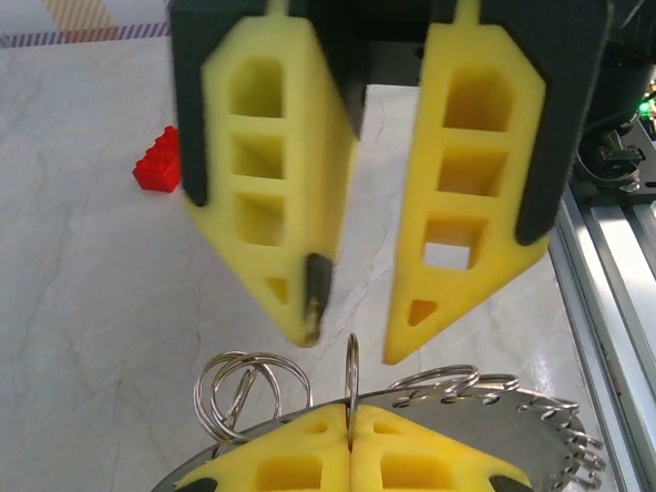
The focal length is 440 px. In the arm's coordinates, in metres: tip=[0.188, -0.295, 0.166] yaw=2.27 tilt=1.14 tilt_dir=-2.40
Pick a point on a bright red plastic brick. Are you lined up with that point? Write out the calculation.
Bright red plastic brick: pixel (156, 172)
Where the gripper would land if lowered vertically: below the image
Error right in the image ≈ -0.173 m
Error up in the image ≈ 0.262 m
Image right, in the arm's axes = (cos(yaw), sin(yaw)) = (cos(2.27), sin(2.27)) = (-0.644, 0.765)
Image up, in the arm's axes = (-sin(yaw), cos(yaw)) = (-0.765, -0.644)
Move = error right * image right + error up * image up = -0.173 * (-0.644, 0.765) + 0.262 * (-0.765, -0.644) = (-0.089, -0.301) m
Goal = tip + move = (0.188, -0.295) + (-0.089, -0.301) = (0.099, -0.596) m
Distance to move = sqrt((-0.089)^2 + (-0.301)^2) = 0.314 m
Lined up (within 0.02 m)? 0.314 >= 0.02, so no
